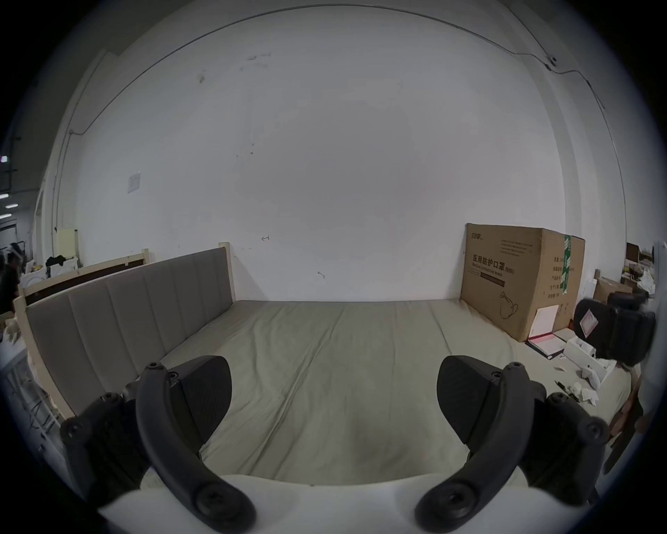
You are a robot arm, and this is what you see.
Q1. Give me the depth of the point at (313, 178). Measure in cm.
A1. About 105.1 cm.

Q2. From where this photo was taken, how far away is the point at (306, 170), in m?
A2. Maybe 1.042 m.

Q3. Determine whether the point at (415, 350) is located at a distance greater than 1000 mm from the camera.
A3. no

